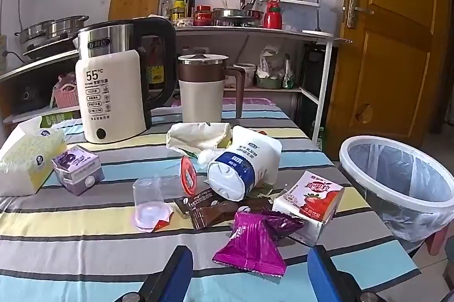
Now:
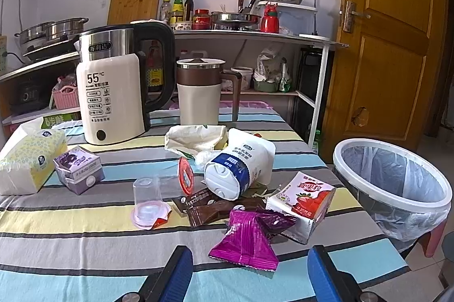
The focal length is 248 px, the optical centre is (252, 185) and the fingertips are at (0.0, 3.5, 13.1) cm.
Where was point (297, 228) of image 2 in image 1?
[305, 231]
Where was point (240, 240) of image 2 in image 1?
[246, 244]
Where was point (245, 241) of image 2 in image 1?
[251, 245]
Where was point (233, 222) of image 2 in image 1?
[238, 225]
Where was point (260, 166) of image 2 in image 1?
[266, 165]
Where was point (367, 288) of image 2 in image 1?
[374, 290]
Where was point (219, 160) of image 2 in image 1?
[223, 159]
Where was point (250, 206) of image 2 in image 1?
[256, 207]
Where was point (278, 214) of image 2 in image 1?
[285, 216]
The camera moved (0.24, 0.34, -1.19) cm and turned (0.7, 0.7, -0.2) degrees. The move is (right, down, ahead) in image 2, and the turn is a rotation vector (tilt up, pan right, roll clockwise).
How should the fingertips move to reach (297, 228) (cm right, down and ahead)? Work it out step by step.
Same point in image 1: (305, 231)
Lens distortion: small
With the camera's turn undone = (305, 231) rotated by (-0.7, -0.7, 0.2) degrees = (302, 234)
Disparity in y = 234 - 228 = 6 px, too small to triangulate
Depth ~ 23.1 cm
Right of the camera ~ 4.3 cm
Down from the camera ~ 4.2 cm
From the fingertips = (right, down, depth) - fingertips = (4.3, 4.2, 23.1) - (0.0, 3.5, 13.1) = (4.3, 0.7, 10.0) cm
Between the fingers? no
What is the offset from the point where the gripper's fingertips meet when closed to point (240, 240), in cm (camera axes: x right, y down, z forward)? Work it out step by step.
Same point in image 1: (246, 244)
Lens distortion: small
With the camera's turn undone = (246, 244) rotated by (-0.7, -0.7, 0.2) degrees = (243, 247)
Disparity in y = 247 - 240 = 7 px, too small to triangulate
Depth ~ 20.9 cm
Right of the camera ~ -1.0 cm
Down from the camera ~ 4.8 cm
From the fingertips = (right, down, depth) - fingertips = (-1.0, 4.8, 20.9) - (0.0, 3.5, 13.1) = (-1.0, 1.3, 7.8) cm
Between the fingers? no
